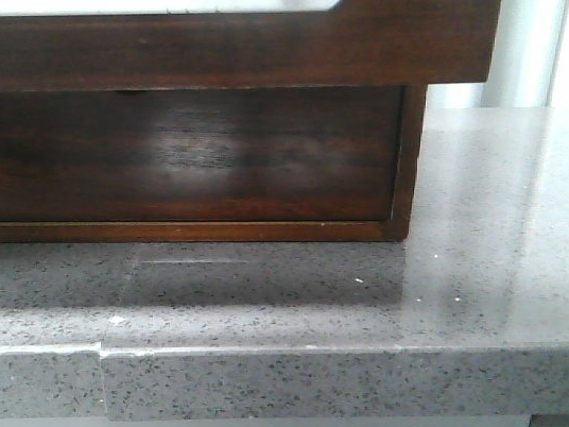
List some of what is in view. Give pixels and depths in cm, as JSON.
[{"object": "lower wooden drawer", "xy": [249, 155], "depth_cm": 32.7}, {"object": "dark wooden drawer cabinet", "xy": [7, 139], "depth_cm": 32.2}]
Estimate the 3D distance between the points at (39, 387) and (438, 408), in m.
0.190
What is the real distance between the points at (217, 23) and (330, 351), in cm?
14.6
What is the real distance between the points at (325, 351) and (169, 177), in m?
0.155
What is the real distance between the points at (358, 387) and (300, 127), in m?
0.159
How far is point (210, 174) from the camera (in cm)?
32.9
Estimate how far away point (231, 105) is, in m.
0.314
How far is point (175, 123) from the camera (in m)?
0.319
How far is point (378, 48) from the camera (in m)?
0.206
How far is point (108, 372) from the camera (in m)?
0.240
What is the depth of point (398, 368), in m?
0.240
